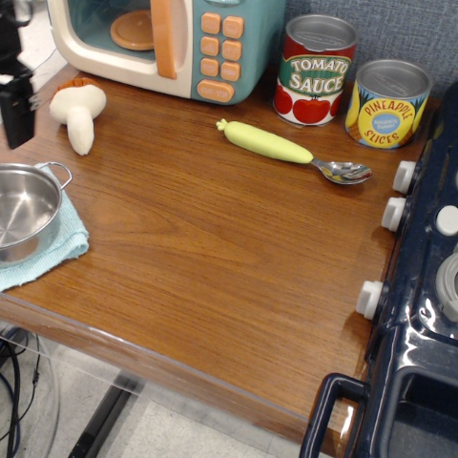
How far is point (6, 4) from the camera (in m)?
0.432
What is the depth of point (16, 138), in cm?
45.5
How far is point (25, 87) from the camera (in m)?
0.431
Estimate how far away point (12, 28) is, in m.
0.445
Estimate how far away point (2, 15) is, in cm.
43.2
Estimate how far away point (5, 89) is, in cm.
43.4
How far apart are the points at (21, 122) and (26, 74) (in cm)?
5.0
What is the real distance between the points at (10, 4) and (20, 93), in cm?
6.7
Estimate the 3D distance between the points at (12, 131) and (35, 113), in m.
0.025
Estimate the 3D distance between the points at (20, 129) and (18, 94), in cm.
3.5
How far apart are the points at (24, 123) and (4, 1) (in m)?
0.091
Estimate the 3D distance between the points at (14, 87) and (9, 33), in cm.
4.6
